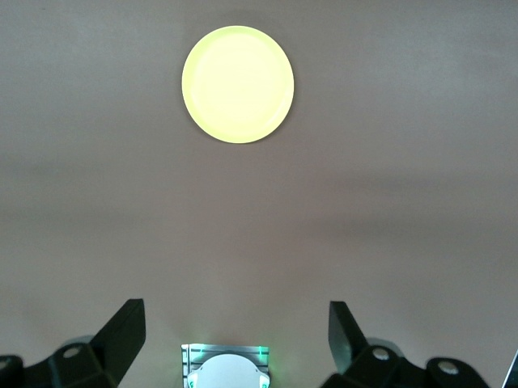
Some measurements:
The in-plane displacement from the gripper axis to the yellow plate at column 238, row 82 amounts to 2.4 cm left and 20.7 cm up.
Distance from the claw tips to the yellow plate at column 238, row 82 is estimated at 44.5 cm.
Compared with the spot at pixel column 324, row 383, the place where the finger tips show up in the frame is higher.
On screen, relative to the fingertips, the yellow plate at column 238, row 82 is higher.
